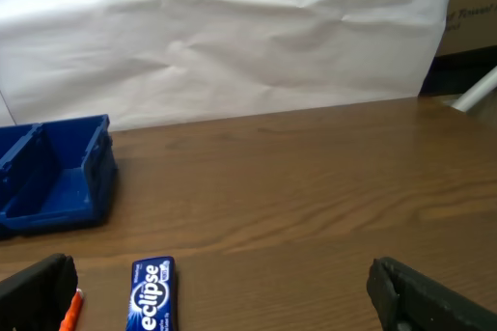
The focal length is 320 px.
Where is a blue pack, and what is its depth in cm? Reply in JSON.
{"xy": [152, 306], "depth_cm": 25.3}
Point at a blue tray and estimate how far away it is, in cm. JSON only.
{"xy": [17, 178], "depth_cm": 36.5}
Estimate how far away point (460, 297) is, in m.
0.07
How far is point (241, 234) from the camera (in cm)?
34.6
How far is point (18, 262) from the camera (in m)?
0.33
